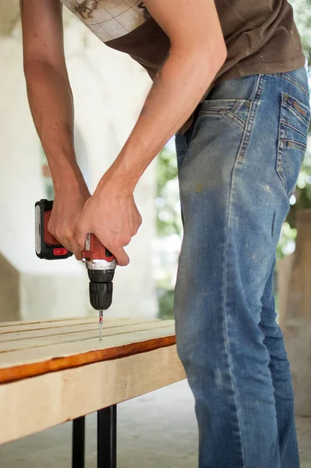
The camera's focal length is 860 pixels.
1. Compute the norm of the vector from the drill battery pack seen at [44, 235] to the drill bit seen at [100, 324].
0.2 m.
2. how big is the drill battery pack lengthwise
0.1 m.
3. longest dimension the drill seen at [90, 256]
0.2 m.
